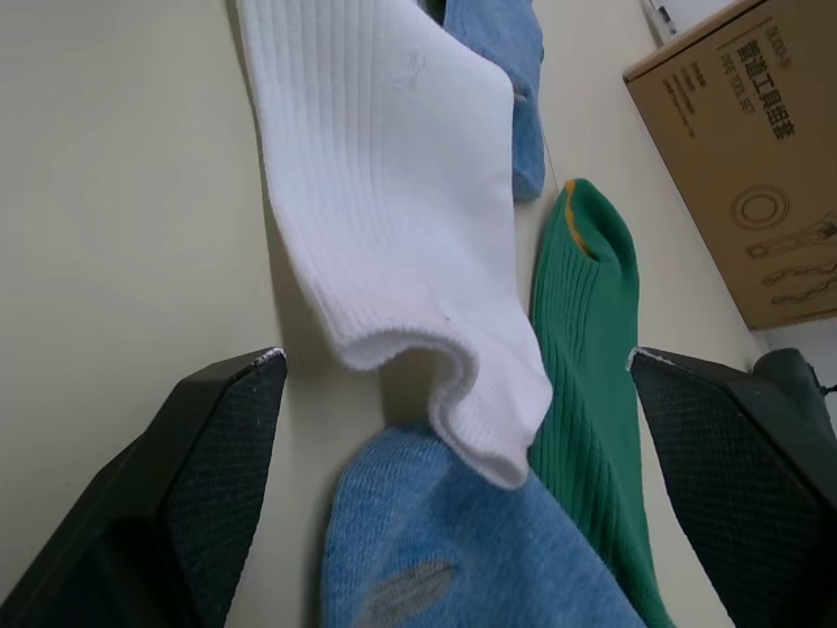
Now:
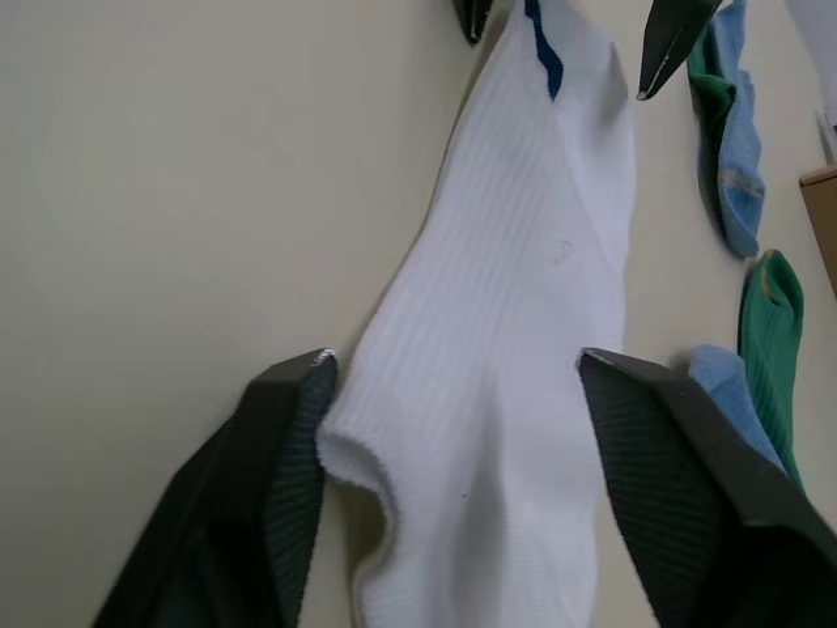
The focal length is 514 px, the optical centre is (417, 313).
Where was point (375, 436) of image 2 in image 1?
moved
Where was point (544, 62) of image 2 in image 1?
out of view
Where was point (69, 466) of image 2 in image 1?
out of view
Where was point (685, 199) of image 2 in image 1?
hidden
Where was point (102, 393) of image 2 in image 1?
out of view
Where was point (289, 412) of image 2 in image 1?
on the gripper
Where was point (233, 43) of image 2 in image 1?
out of view
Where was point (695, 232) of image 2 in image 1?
hidden
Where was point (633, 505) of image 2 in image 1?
on the gripper
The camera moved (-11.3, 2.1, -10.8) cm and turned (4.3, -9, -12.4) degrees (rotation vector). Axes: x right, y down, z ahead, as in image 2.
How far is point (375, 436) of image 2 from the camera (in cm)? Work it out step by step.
In image 1: it moved, so can't triangulate
Depth ≈ 9.4 cm
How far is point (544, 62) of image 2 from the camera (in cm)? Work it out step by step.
In image 1: out of view, so can't triangulate
Depth ≈ 18.4 cm
